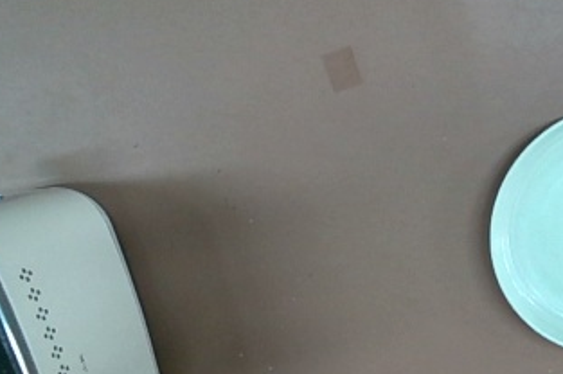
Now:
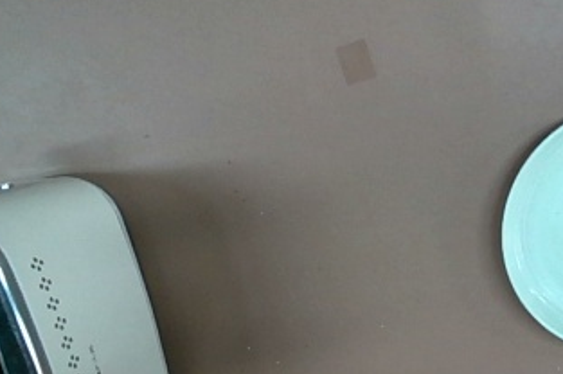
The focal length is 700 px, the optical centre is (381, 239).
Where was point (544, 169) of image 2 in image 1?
[531, 173]
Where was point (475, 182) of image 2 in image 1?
[463, 186]
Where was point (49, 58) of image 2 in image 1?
[38, 70]
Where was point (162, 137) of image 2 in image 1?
[152, 146]
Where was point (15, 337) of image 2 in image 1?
[4, 347]
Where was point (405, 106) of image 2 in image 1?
[392, 112]
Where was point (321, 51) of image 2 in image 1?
[307, 58]
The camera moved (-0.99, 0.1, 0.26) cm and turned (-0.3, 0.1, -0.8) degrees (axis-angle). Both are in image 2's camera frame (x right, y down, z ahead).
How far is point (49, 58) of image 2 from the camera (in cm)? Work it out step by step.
In image 1: (38, 70)
Lens distortion: small
With the camera's turn undone = (38, 70) rotated by (0.3, -0.1, 0.8) degrees = (38, 61)
Disparity in x = 38 - 49 = -11 px
Pixels from centre = 38 - 381 = -343 px
Depth = (focal length × move right - pixels from centre × move ahead) / disparity = (700 × (-0.99) - (-343) × 0.26) / (-11) = (-693 - (-89.18)) / (-11) = -603.82 / (-11) = 54.9 cm
